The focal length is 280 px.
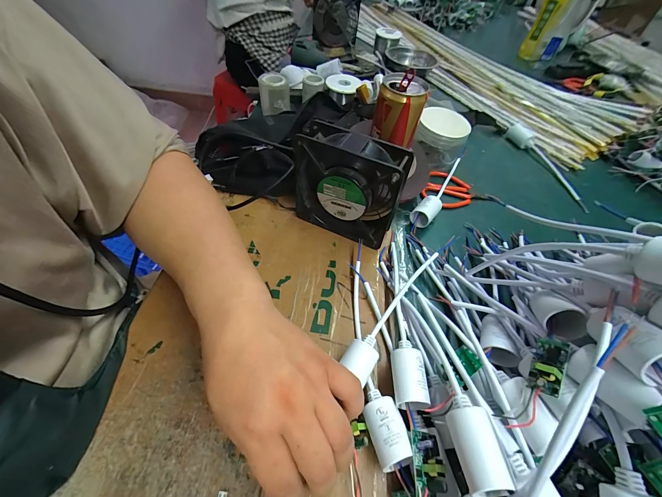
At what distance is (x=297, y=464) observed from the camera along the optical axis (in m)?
0.171

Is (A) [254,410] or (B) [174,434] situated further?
(B) [174,434]

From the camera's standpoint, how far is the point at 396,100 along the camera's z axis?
315 mm

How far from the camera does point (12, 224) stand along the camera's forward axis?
0.166m

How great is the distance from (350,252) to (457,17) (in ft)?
3.935

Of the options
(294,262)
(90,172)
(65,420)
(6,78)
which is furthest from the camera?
(294,262)

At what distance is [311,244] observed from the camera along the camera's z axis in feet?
1.159

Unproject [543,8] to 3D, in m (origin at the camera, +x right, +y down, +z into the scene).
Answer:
(0.607, -0.685, 0.808)

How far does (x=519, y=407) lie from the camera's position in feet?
0.639

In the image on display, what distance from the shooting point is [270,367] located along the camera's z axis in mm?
184

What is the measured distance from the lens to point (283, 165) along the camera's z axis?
15.29 inches

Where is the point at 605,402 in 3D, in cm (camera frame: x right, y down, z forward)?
(17.1, 9.5, 17.6)

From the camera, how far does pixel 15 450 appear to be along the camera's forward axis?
0.162m

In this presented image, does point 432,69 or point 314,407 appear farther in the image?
point 432,69

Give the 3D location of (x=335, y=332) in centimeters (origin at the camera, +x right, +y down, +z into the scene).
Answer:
(0.4, 8.5, 28.7)

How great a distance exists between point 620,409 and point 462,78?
770 millimetres

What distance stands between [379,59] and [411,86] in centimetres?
45.8

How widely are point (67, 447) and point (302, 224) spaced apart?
0.284 meters

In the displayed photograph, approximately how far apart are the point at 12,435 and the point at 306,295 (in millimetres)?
222

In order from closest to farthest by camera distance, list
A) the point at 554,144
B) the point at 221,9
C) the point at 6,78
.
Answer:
the point at 6,78
the point at 554,144
the point at 221,9

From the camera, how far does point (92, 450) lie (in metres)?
0.215

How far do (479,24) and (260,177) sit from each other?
1301 millimetres

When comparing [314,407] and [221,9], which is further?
[221,9]
